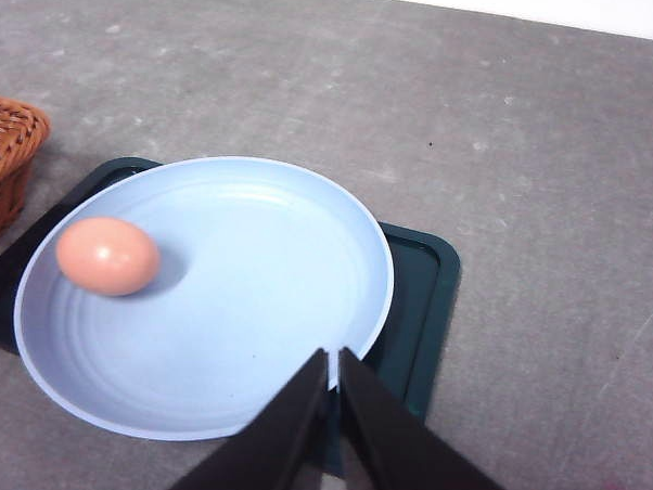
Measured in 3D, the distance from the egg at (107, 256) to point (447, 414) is 194 mm.
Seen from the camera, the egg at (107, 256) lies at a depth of 260 mm.
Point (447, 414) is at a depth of 250 mm.
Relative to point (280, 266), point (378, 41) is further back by 230 mm.
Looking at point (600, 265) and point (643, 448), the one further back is point (600, 265).
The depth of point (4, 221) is 325 mm.
